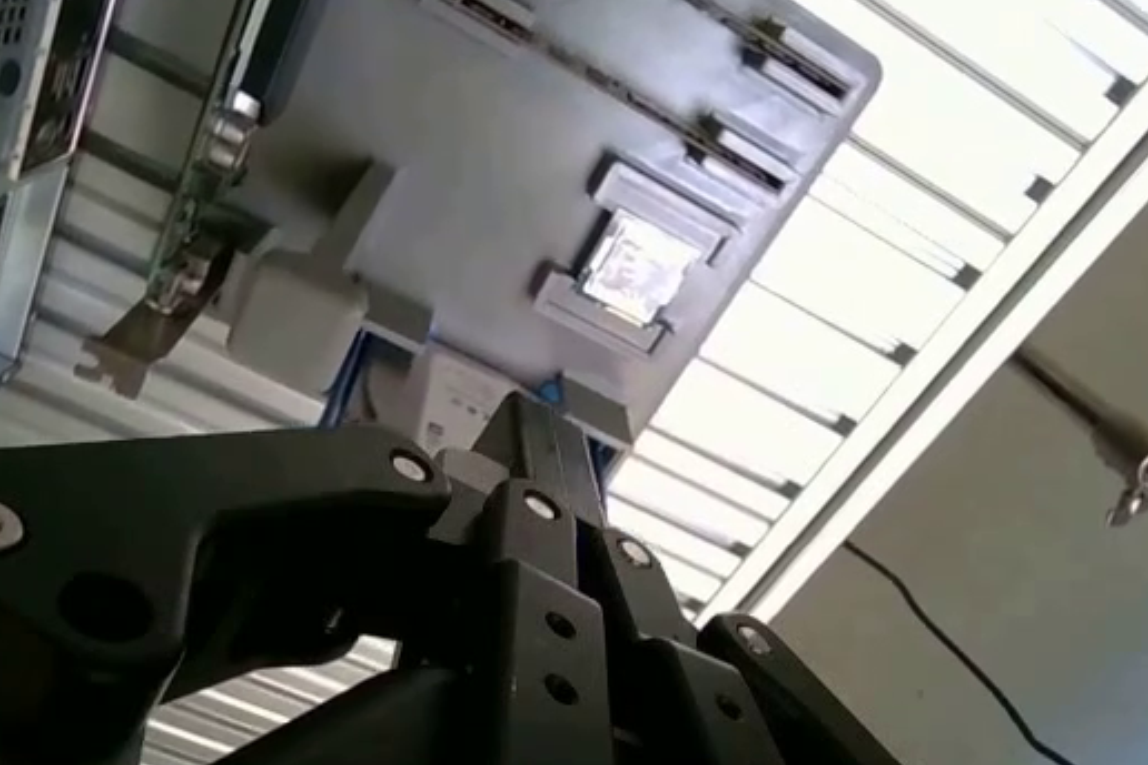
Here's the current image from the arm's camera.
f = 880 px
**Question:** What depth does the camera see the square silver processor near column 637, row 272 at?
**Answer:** 340 mm.

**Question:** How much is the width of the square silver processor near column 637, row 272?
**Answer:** 36 mm.

